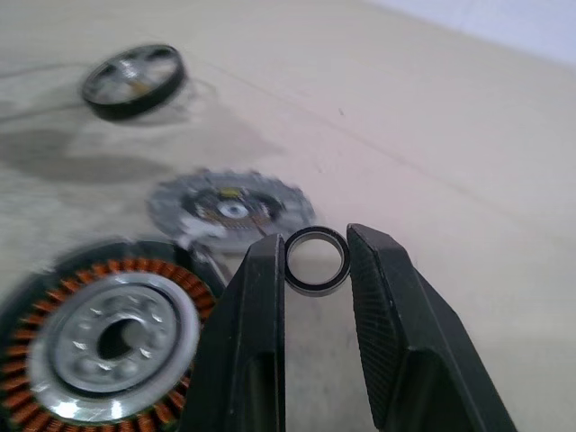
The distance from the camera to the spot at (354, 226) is 9.6cm.
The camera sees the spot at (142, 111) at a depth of 26.2cm.
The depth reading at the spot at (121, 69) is 28.9cm.
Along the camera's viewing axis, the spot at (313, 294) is 9.9cm out.
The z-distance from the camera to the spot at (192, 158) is 23.7cm.
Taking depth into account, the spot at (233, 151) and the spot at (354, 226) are 16.7cm apart.
